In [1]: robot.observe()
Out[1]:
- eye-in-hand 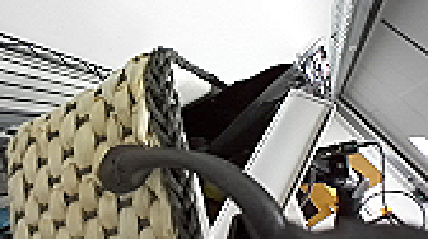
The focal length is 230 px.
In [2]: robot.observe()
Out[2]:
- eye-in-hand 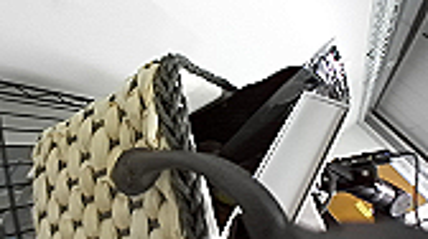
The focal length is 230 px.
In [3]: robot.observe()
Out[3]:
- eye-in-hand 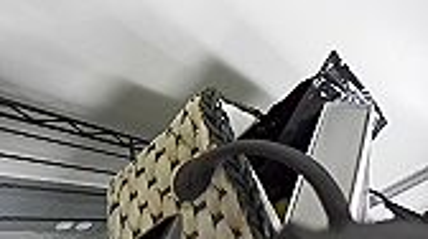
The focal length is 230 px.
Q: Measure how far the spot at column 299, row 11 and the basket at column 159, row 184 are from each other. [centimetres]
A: 32 cm
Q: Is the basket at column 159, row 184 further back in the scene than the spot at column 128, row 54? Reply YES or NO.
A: NO
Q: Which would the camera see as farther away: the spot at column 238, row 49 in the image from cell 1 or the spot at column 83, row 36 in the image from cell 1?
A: The spot at column 238, row 49 in the image from cell 1
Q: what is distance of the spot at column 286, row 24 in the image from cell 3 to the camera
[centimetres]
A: 35 cm
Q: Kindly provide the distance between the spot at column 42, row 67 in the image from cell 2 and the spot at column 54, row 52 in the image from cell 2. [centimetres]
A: 4 cm
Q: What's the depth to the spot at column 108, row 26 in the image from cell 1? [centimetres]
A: 60 cm
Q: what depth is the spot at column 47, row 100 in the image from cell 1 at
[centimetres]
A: 62 cm
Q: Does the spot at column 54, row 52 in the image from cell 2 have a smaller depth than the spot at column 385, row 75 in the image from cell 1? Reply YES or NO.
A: YES
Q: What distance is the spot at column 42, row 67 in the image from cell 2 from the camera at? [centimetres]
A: 42 cm
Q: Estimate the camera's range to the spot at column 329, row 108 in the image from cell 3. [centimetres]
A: 22 cm
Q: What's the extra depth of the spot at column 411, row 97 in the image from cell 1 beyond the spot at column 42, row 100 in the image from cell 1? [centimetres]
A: 145 cm
